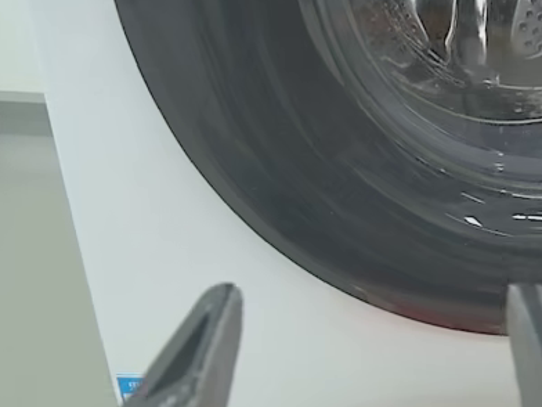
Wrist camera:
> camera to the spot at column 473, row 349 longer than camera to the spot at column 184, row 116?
yep
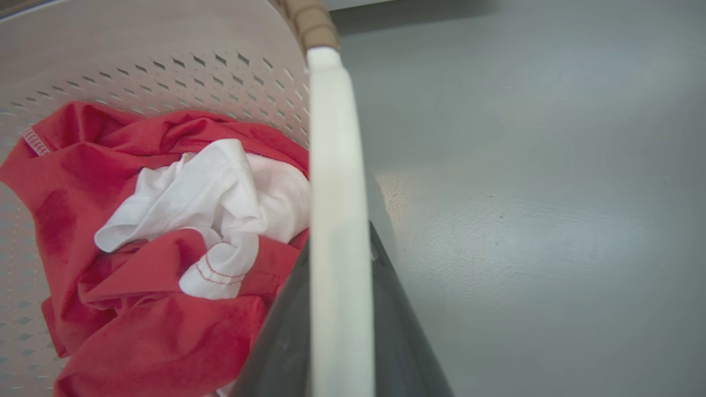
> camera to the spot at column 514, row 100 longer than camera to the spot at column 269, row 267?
yep
